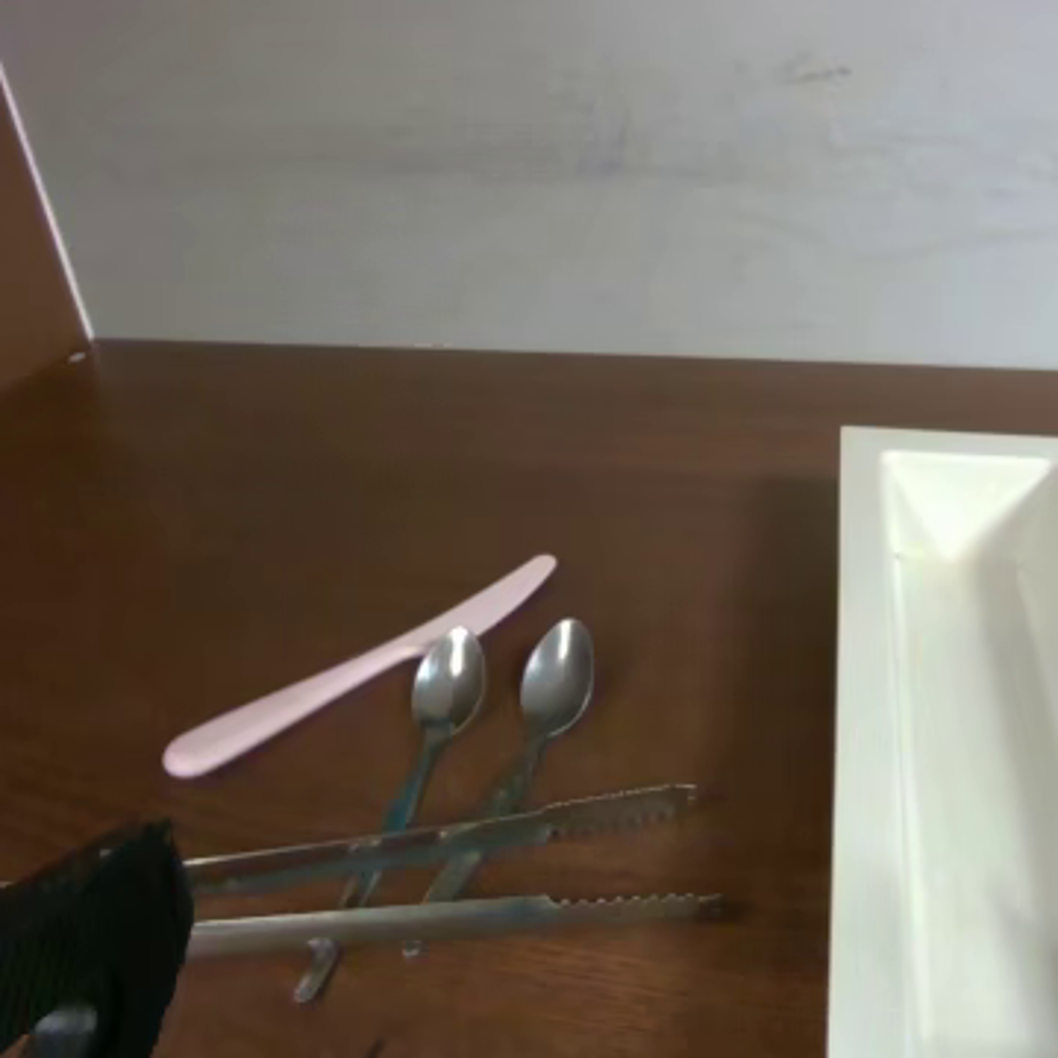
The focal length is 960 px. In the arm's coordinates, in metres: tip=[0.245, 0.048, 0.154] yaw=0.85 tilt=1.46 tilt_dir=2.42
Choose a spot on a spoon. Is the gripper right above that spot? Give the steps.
Spoon: pixel (559, 674)
Spot straight below the gripper: below the picture
Error right in the picture ≈ -0.036 m
Error up in the picture ≈ 0.206 m
Picture right, in the arm's axes = (cos(yaw), sin(yaw)) = (cos(0.85), sin(0.85)) = (0.660, 0.751)
Picture up, in the arm's axes = (-sin(yaw), cos(yaw)) = (-0.751, 0.660)
Move = error right × picture right + error up × picture up = -0.036 × (0.660, 0.751) + 0.206 × (-0.751, 0.660) = (-0.178, 0.109) m
Target = tip + move = (0.245, 0.048) + (-0.178, 0.109) = (0.067, 0.157) m
Distance to move = √((-0.178)² + 0.109²) = 0.209 m
Lined up (within 0.02 m)? 0.209 ≥ 0.02, so no
